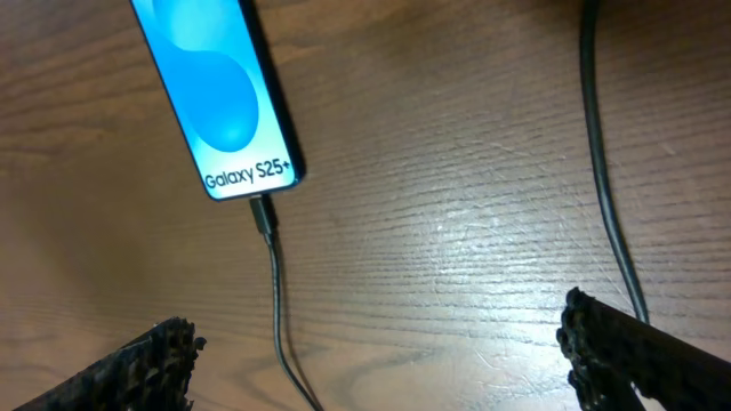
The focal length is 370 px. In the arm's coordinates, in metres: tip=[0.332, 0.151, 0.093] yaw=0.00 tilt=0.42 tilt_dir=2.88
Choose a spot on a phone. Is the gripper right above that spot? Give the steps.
Phone: at (203, 34)
Where the gripper would land: (445, 213)
Error right in the image ≈ -0.130 m
Error up in the image ≈ 0.085 m
Image right, in the arm's axes = (cos(yaw), sin(yaw)) = (cos(0.00), sin(0.00)) = (1.000, 0.000)
Image up, in the arm's axes = (-sin(yaw), cos(yaw)) = (0.000, 1.000)
Move = error right · image right + error up · image up = -0.130 · (1.000, 0.000) + 0.085 · (0.000, 1.000) = (-0.130, 0.085) m
Goal = tip + move = (0.332, 0.151) + (-0.130, 0.085) = (0.202, 0.236) m
Length of the move = √((-0.130)² + 0.085²) = 0.155 m
Lined up (within 0.02 m)? 0.155 ≥ 0.02, so no
